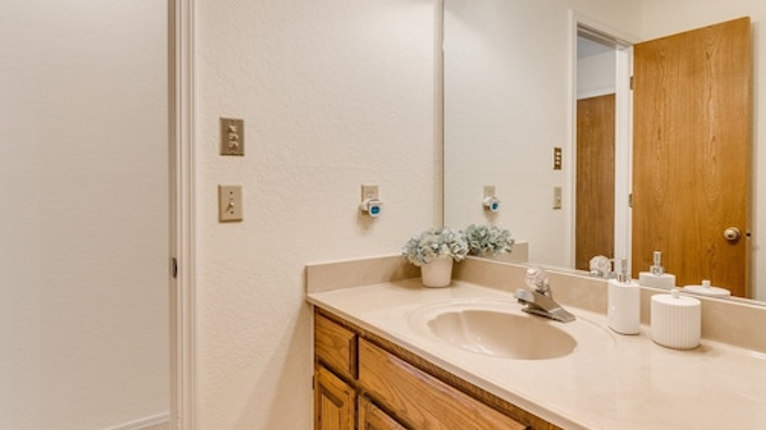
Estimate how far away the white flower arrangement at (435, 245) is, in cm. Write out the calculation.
Endpoints: (402, 252), (467, 243)
Physical span ≈ 24.0 cm
Span in the image = √((467 - 402)² + (252 - 243)²) = 66 px
Focal length ≈ 450 px
Distance from the camera = focal length × physical span / span in the image = 450 × 24.0 / 66 = 163.6 cm
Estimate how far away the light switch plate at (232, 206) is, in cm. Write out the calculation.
Endpoints: (229, 185), (231, 223)
Physical span ≈ 11.6 cm
Span in the image = √((231 - 229)² + (223 - 185)²) = 38 px
Distance from the camera = focal length × physical span / span in the image = 450 × 11.6 / 38 = 137.4 cm
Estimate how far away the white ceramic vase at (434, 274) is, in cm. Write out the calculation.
Endpoints: (419, 269), (453, 269)
Physical span ≈ 12.2 cm
Span in the image = 453 - 419 = 34 px
Distance from the camera = focal length × physical span / span in the image = 450 × 12.2 / 34 = 161.5 cm
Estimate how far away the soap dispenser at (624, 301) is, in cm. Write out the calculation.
Endpoints: (624, 258), (624, 335)
Physical span ≈ 18.7 cm
Span in the image = 335 - 258 = 77 px
Distance from the camera = focal length × physical span / span in the image = 450 × 18.7 / 77 = 109.3 cm
